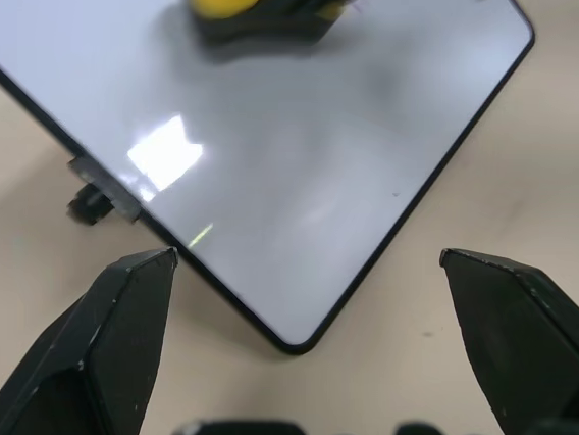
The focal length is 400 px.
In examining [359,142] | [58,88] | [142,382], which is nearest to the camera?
[142,382]

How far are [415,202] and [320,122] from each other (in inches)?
2.47

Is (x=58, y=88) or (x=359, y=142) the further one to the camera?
(x=359, y=142)

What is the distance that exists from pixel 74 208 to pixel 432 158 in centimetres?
16.6

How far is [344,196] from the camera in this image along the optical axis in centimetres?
17.7

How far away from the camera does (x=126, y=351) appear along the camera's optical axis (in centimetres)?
7.0

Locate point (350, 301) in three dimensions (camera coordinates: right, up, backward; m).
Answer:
(0.028, -0.039, -0.184)

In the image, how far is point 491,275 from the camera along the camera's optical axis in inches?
3.36

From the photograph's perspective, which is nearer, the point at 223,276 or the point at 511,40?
the point at 223,276

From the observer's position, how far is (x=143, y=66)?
14.5cm

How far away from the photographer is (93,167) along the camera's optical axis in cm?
13.1

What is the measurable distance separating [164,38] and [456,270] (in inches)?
5.08

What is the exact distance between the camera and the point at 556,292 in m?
0.074

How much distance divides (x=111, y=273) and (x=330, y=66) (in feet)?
0.471

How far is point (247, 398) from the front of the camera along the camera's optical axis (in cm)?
15.9

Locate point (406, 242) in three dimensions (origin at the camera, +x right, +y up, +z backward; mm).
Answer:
(58, -12, -200)

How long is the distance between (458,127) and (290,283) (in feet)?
0.433

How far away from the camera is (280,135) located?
166 mm

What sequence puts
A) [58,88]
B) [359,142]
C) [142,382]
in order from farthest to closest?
1. [359,142]
2. [58,88]
3. [142,382]

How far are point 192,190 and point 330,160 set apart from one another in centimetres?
6.3

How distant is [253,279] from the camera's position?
0.499 feet

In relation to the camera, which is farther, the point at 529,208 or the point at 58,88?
the point at 529,208

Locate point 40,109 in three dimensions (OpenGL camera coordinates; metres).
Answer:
(-0.082, 0.035, -0.129)
